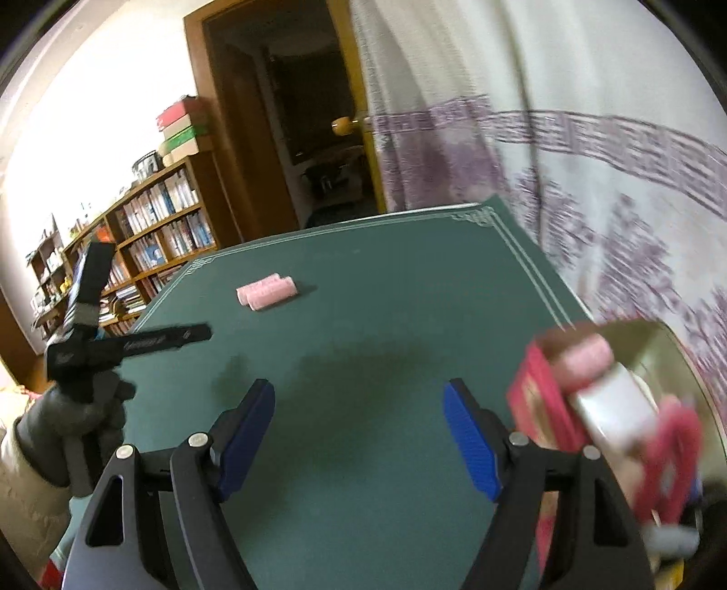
Prompt: Tell me the distance from the viewpoint to point (508, 354). (in meters)
Response: ~0.24 meters

Prompt: Depth-wise, which is further back, point (156, 119) or point (331, 189)?
Response: point (331, 189)

Prompt: Which is closer to where the photo was taken from, point (234, 230) or point (213, 439)?
Response: point (213, 439)

Prompt: Which is further into the scene, point (253, 232) or point (324, 74)?
Response: point (324, 74)

Prompt: Can you measure point (331, 189) to point (508, 354)? (in meters)
Response: ~3.29 meters

